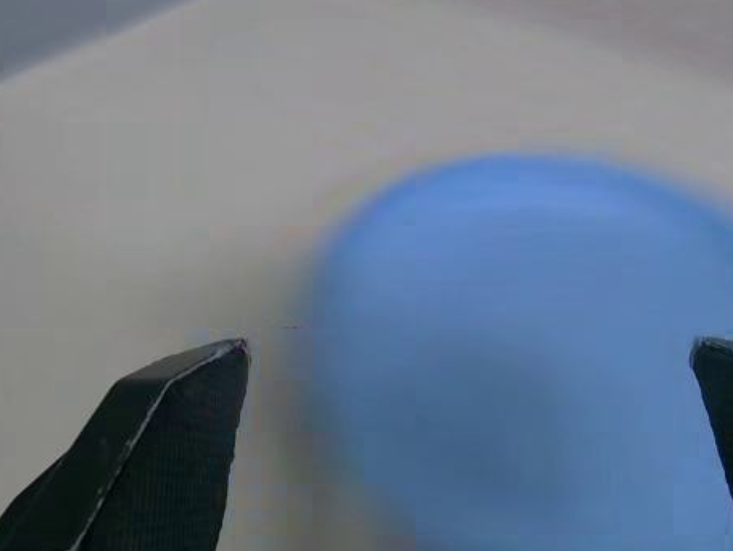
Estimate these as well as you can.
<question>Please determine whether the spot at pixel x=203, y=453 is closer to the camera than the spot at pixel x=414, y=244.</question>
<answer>yes</answer>
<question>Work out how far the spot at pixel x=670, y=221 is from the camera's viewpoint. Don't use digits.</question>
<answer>twenty-five centimetres</answer>
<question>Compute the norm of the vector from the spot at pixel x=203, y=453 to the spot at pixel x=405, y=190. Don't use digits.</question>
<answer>seventeen centimetres</answer>
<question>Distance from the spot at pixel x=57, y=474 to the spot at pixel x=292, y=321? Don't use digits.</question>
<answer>fourteen centimetres</answer>
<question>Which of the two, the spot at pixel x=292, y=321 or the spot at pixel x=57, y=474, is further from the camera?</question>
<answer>the spot at pixel x=292, y=321</answer>
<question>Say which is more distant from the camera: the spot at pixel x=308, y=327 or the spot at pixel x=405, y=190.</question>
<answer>the spot at pixel x=405, y=190</answer>
